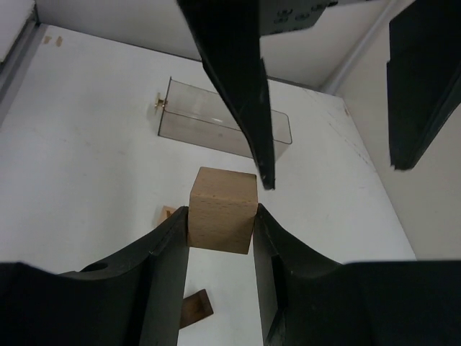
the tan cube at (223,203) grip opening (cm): 3.0
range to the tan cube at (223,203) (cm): 12.7
